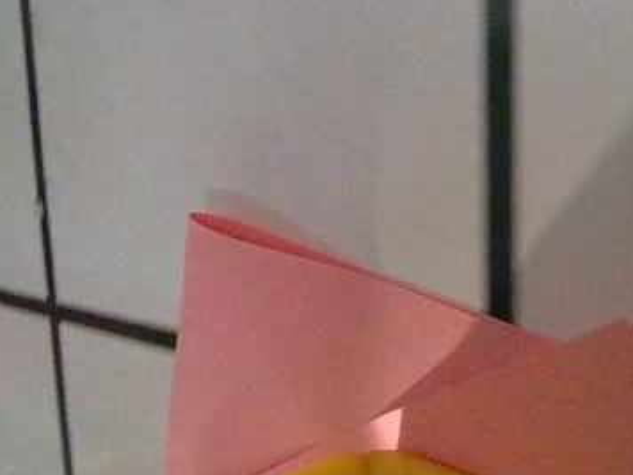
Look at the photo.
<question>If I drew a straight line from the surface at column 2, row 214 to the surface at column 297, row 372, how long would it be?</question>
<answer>Roughly 89 mm.</answer>
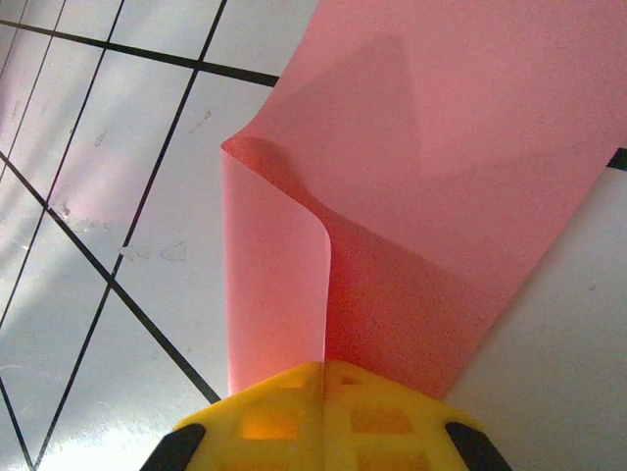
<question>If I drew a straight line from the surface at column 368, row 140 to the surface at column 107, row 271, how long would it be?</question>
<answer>Roughly 135 mm.</answer>
